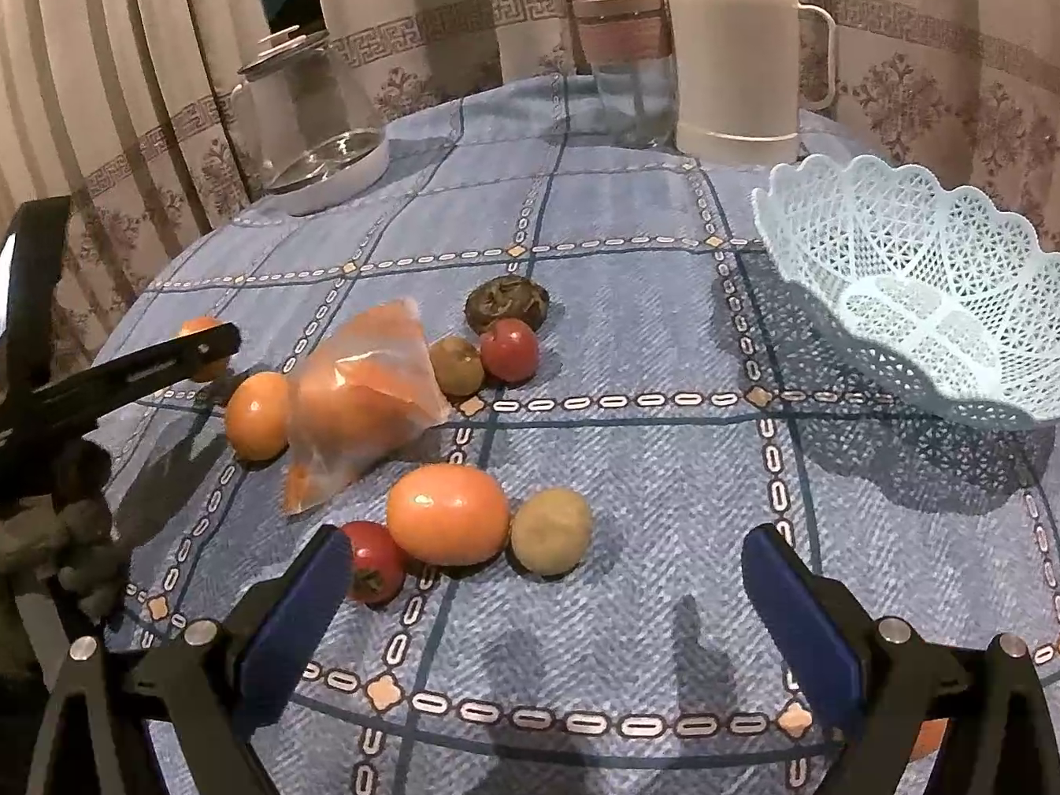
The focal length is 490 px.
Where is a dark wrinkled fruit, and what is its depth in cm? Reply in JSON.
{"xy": [505, 295], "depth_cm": 23.9}
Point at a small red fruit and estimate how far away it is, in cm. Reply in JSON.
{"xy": [379, 562], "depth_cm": 14.8}
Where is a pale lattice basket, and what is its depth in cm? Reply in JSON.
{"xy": [939, 291], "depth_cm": 21.7}
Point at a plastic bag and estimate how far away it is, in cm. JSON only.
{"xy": [365, 391], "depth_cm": 17.5}
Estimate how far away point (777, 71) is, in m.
0.306
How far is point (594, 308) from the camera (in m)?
0.252
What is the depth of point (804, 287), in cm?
15.2
